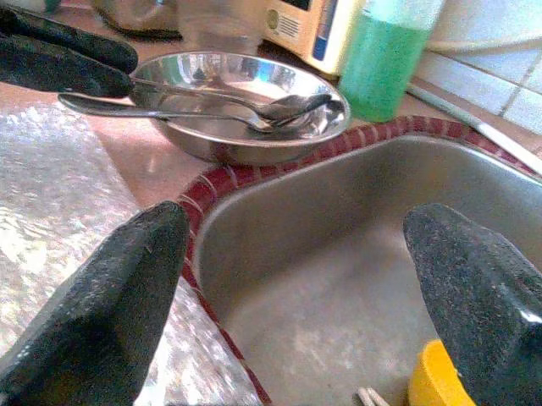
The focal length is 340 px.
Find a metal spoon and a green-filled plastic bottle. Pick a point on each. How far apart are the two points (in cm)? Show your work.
Metal spoon: at (290, 106), depth ≈ 26.4 cm
Green-filled plastic bottle: at (394, 27), depth ≈ 26.7 cm
Gap across the image ≈ 10.6 cm
Depth gap = 26.7 - 26.4 = 0.3 cm
Straight-line distance = sqrt(gap across the image^2 + depth gap^2) = sqrt(10.6^2 + 0.3^2) = 10.6 cm
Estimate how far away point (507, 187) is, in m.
0.31
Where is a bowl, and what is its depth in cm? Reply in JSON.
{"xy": [252, 78], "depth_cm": 30.1}
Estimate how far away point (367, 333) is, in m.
0.32
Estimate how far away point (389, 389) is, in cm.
28.2
